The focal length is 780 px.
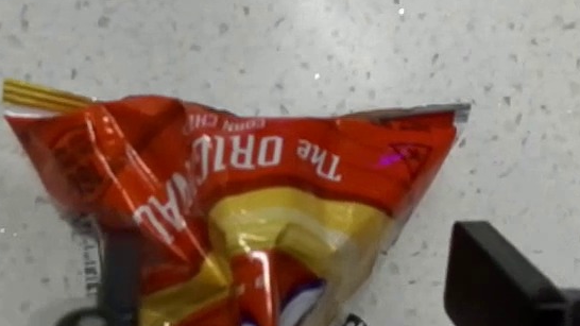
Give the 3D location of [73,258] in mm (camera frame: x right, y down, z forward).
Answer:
(-62, 28, 216)

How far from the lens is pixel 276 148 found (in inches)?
7.02

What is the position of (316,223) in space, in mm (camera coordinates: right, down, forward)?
(5, 13, 174)

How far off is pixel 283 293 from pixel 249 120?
0.135 ft

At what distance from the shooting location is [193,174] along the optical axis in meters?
0.176

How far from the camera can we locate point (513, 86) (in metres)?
0.243

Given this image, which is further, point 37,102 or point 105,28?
point 105,28

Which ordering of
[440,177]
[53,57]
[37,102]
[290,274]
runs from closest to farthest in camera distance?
1. [290,274]
2. [37,102]
3. [53,57]
4. [440,177]

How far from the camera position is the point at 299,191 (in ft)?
0.572

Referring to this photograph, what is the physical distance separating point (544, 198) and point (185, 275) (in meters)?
0.126

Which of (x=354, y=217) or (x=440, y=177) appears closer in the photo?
(x=354, y=217)

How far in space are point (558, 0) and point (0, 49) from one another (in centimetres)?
16.1

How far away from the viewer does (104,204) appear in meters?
0.178

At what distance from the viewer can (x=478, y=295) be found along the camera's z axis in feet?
0.518

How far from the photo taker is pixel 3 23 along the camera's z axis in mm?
206

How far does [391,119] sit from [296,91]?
3.6 cm

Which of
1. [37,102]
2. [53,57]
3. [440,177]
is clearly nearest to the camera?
[37,102]

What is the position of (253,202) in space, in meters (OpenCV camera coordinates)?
(-0.008, 0.009, 0.169)

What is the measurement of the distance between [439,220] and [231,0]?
9.0 centimetres

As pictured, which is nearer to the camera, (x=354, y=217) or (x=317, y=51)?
(x=354, y=217)

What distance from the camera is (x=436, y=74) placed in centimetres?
23.7

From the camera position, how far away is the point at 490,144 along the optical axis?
9.56 inches

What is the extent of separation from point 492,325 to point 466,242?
0.019m
